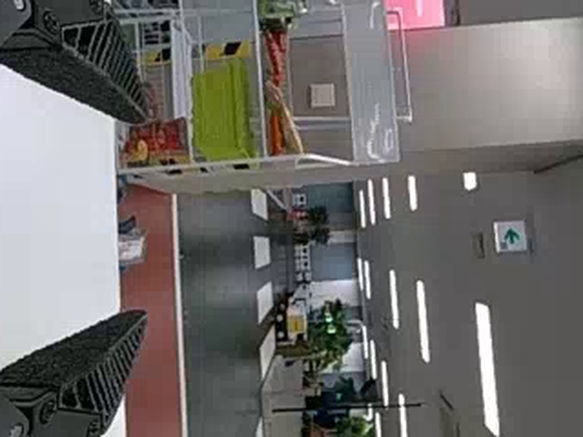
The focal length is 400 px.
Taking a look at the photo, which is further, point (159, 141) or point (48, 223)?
point (159, 141)

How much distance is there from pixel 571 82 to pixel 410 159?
2.965 feet

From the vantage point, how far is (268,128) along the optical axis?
1.471m

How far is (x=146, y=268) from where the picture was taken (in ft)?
8.303

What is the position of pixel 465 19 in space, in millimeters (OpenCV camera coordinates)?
(1717, -1968, 3810)

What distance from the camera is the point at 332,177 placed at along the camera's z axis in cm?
266.6

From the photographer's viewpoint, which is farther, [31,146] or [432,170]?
[432,170]

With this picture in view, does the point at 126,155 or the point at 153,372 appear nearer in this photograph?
the point at 126,155

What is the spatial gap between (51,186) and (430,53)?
212.4cm

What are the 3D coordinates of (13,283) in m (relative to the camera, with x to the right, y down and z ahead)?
(-0.273, 0.064, 0.391)

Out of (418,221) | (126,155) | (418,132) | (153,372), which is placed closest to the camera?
(126,155)

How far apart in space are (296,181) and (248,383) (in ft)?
12.442

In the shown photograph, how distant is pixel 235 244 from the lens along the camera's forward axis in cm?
530.4

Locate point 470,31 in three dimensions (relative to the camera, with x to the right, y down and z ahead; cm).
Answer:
(97.4, -101.4, 209.7)

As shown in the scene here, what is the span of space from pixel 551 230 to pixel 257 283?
4.936 metres

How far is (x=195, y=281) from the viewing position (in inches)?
138.91

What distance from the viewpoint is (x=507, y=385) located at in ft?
11.518

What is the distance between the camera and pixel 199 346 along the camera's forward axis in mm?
3472

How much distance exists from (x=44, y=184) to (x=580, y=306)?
2940 millimetres

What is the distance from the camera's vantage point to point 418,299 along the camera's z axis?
6.584 m

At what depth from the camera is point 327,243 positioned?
9.829 metres

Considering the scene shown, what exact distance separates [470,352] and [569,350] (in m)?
1.892

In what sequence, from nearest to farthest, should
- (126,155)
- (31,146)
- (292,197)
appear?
(31,146) < (126,155) < (292,197)
